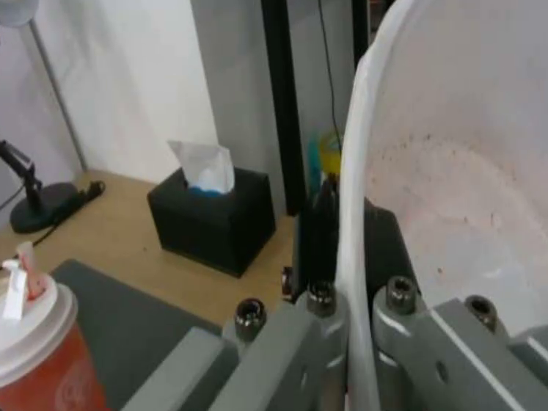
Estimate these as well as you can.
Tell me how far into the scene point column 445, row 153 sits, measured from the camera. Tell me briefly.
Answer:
Looks like 20.0 cm.
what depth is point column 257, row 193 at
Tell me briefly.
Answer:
The depth is 64.0 cm.
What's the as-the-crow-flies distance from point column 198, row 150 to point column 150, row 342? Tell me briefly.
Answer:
I get 24.3 cm.
